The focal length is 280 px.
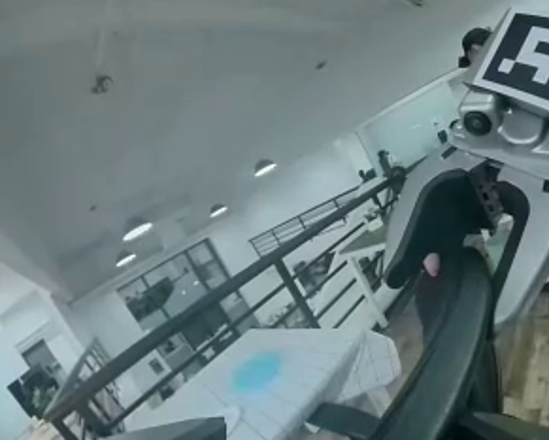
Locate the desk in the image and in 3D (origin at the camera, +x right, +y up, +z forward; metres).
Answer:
(302,378), at (0.070, -0.453, 0.737)

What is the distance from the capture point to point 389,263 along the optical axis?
18.4 cm

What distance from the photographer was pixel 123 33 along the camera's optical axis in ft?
7.975

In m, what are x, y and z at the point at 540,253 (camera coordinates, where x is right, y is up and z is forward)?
(0.135, -0.012, 0.108)

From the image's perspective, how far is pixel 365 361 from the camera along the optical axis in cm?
77.2

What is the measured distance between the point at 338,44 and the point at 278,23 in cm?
131.9

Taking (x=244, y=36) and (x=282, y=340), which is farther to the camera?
(x=244, y=36)

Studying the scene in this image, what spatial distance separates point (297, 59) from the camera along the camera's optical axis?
4.144 meters

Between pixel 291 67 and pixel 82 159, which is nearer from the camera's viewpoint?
pixel 82 159

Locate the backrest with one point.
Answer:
(448, 354)

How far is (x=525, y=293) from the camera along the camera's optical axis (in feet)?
0.343

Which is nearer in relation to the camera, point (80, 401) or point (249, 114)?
point (80, 401)

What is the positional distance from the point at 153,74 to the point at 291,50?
189.6cm

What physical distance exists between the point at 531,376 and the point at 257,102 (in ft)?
16.032

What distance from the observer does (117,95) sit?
3117 mm

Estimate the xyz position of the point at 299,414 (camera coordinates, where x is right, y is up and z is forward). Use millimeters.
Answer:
(47, -483, 612)

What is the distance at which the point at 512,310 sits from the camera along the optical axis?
0.106 metres

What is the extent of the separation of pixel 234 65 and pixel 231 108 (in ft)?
2.925

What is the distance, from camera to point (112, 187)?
4589 millimetres
